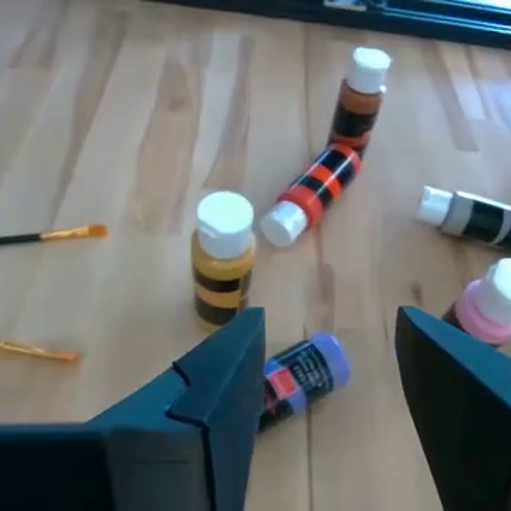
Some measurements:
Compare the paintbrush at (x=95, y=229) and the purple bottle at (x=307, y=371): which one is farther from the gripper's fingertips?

paintbrush

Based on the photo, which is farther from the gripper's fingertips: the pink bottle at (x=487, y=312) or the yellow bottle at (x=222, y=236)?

pink bottle

